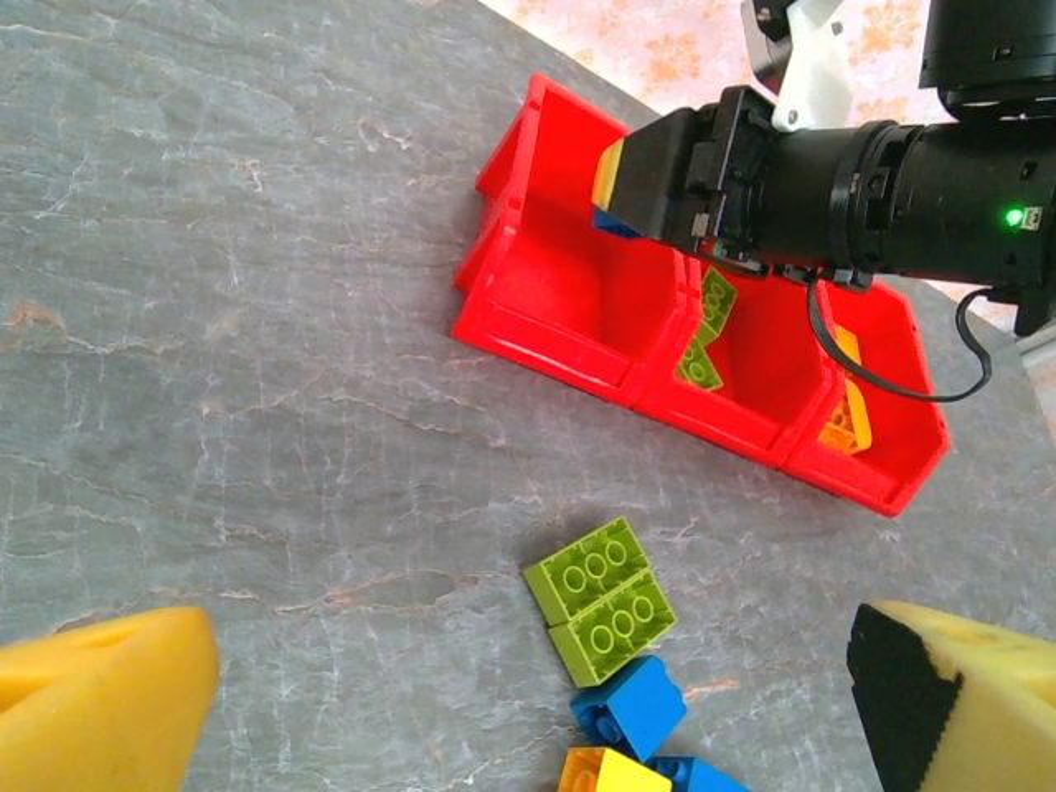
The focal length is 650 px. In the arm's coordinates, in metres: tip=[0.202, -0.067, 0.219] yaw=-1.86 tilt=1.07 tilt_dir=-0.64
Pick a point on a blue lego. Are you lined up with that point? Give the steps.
Blue lego: at (629, 713)
Where the gripper would land if lowered straight down: (256, 718)
Error right in the picture ≈ 0.158 m
Error up in the picture ≈ 0.004 m
Picture right, in the arm's axes = (cos(yaw), sin(yaw)) = (cos(-1.86), sin(-1.86)) = (-0.285, -0.958)
Picture up, in the arm's axes = (-sin(yaw), cos(yaw)) = (0.958, -0.285)
Move = error right · picture right + error up · picture up = 0.158 · (-0.285, -0.958) + 0.004 · (0.958, -0.285) = (-0.041, -0.153) m
New position = tip + move = (0.202, -0.067) + (-0.041, -0.153) = (0.161, -0.220) m
Length of the move = √((-0.041)² + (-0.153)²) = 0.158 m
Lined up (within 0.02 m)? 0.158 ≥ 0.02, so no
